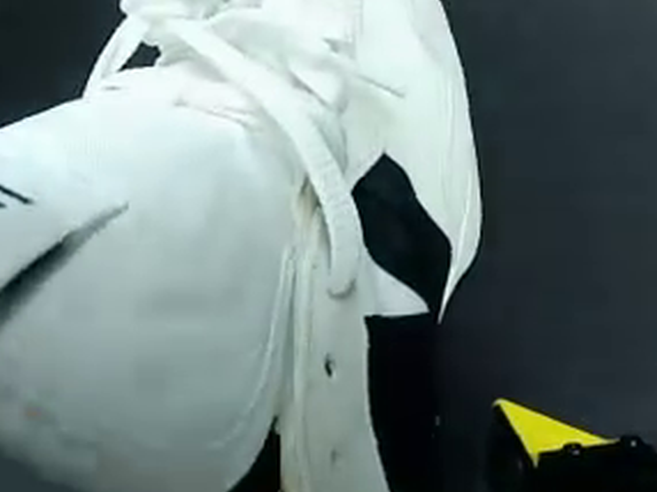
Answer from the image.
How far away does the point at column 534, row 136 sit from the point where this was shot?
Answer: 173 mm
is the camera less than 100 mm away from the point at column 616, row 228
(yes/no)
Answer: no
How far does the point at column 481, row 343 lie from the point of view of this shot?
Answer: 175 mm
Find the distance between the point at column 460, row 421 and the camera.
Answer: 176 mm
